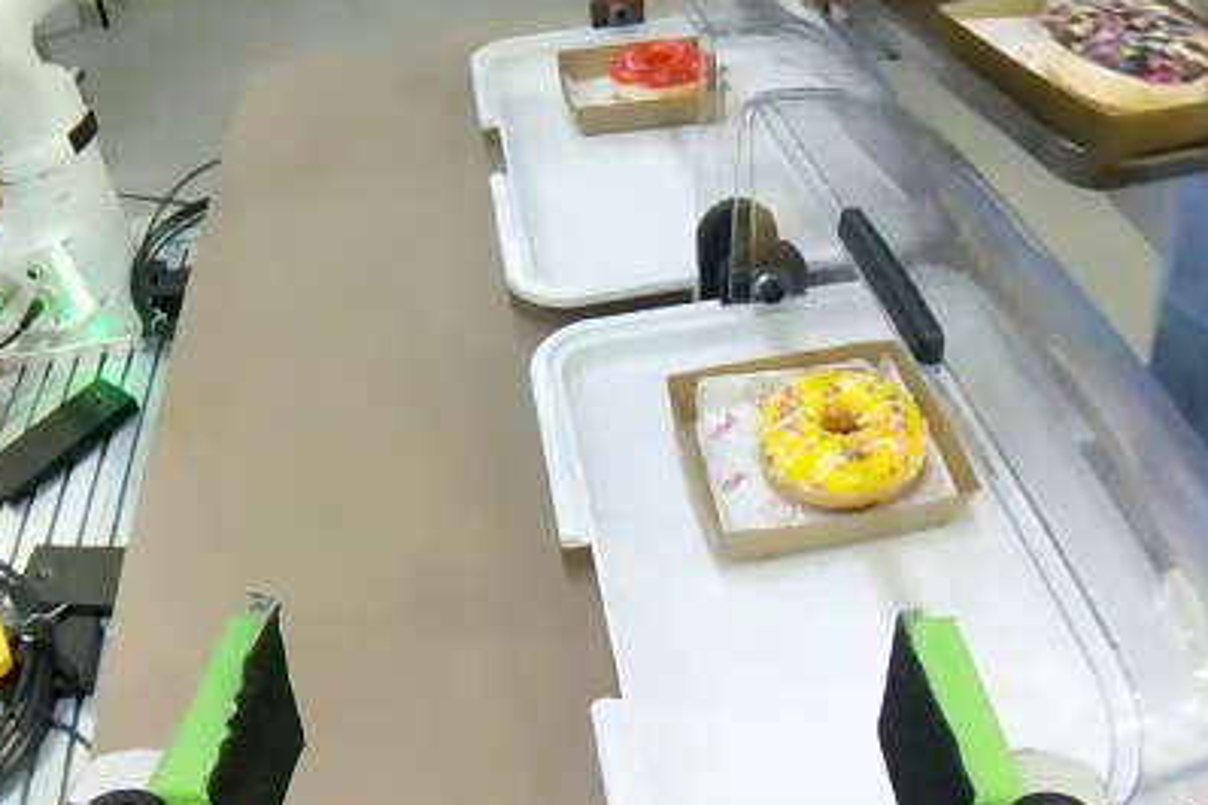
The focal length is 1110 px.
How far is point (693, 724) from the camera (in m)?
0.48
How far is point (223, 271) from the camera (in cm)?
85.0
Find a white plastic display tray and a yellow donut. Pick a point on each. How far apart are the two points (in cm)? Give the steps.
White plastic display tray: at (593, 211), depth ≈ 83.8 cm
Yellow donut: at (845, 438), depth ≈ 57.5 cm
Difference across the image ≈ 19.4 cm
Depth difference = 83.8 - 57.5 = 26.3 cm
Total distance = √(difference across the image² + depth difference²) = √(19.4² + 26.3²) = 32.7 cm
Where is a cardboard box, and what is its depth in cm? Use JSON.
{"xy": [890, 520], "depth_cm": 54.7}
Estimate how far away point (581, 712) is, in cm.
50.7
